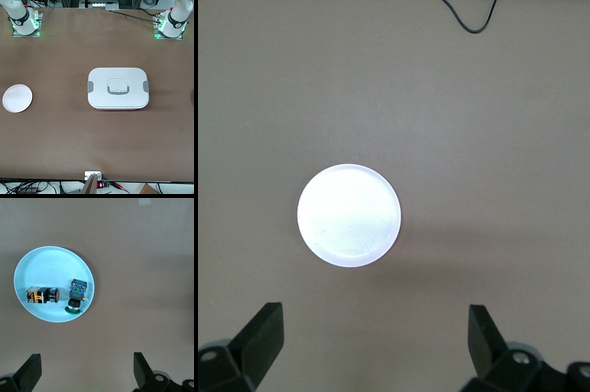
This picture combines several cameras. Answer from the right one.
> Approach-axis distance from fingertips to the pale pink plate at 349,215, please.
around 40.8 cm
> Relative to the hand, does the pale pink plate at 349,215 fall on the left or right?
left
